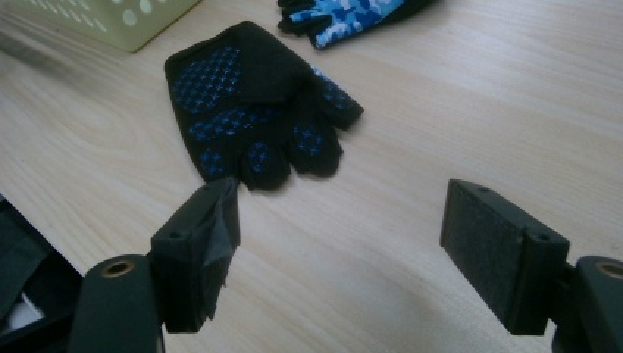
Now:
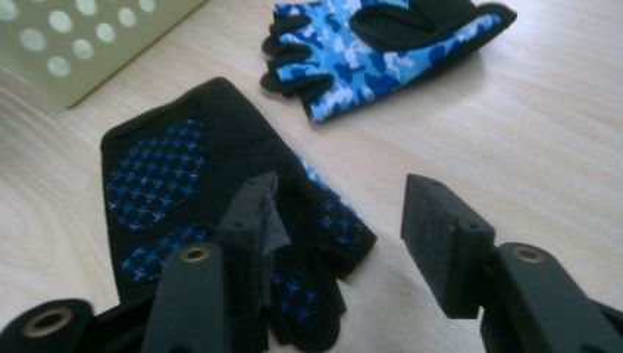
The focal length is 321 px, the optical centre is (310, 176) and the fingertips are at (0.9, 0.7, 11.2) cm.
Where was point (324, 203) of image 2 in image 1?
[326, 86]
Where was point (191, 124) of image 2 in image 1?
[229, 49]
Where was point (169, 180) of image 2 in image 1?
[216, 84]
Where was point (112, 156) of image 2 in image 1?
[173, 72]
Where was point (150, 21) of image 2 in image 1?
out of view
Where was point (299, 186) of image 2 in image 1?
[308, 77]
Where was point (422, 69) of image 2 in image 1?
[397, 5]
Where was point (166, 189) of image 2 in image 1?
[214, 89]
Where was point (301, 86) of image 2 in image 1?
[309, 24]
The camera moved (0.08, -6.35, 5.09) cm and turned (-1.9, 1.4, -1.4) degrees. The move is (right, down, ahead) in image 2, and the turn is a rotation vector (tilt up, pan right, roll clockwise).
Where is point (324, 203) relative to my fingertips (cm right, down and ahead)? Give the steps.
Match in image 1: (326, 86)
Lens distortion: small
Corrected for the turn = (326, 86) rotated by (1.9, -1.4, 1.4) degrees = (321, 75)
Shift in y = 75 - 203 = -128 px
Pixels from centre = 75 - 176 = -101 px
Depth = (focal length * move down - pixels from centre * move ahead) / shift = (321 * (-6.35) - (-101) * 5.09) / (-128) = (-2038.35 - (-514.09)) / (-128) = -1524.26 / (-128) = 11.9 cm
Right of the camera = (x - centre x) * depth / focal length = (324 - 310) * 11.9 / 321 = 0.5 cm
Down from the camera = (y - centre y) * depth / focal length = (203 - 176) * 11.9 / 321 = 1.0 cm
Offset = (right, down, depth) - fingertips = (0.5, 1.0, 11.9) - (0.9, 0.7, 11.2) = (-0.4, 0.3, 0.7) cm
Between the fingers? maybe
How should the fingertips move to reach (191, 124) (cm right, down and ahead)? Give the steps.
Match in image 1: (229, 49)
Lens distortion: small
Corrected for the turn = (229, 49) rotated by (1.9, -1.4, 1.4) degrees = (223, 34)
Shift in y = 34 - 124 = -90 px
Pixels from centre = 34 - 176 = -142 px
Depth = (focal length * move down - pixels from centre * move ahead) / shift = (321 * (-6.35) - (-142) * 5.09) / (-90) = (-2038.35 - (-722.78)) / (-90) = -1315.57 / (-90) = 14.6 cm
Right of the camera = (x - centre x) * depth / focal length = (191 - 310) * 14.6 / 321 = -5.4 cm
Down from the camera = (y - centre y) * depth / focal length = (124 - 176) * 14.6 / 321 = -2.4 cm
Offset = (right, down, depth) - fingertips = (-5.4, -2.4, 14.6) - (0.9, 0.7, 11.2) = (-6.3, -3.1, 3.4) cm
Between the fingers? no
